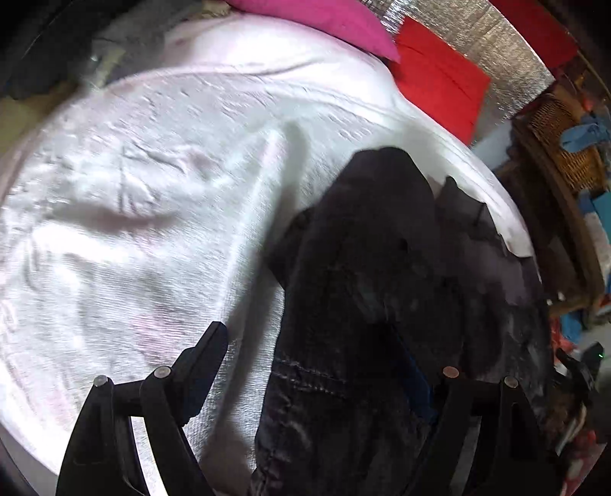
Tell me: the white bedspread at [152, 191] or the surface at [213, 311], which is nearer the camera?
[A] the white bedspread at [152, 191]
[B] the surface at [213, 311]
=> B
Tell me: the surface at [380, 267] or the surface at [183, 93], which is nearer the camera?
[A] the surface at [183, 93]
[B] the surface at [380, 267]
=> B
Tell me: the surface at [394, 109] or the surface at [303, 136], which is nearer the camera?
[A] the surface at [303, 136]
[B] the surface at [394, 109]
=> A
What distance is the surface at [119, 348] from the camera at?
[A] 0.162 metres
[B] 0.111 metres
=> B
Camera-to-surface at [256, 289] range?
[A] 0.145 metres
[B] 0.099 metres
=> A
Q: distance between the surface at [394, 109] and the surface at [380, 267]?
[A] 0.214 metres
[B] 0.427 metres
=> B
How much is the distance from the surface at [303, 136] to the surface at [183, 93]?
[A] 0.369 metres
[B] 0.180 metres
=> B
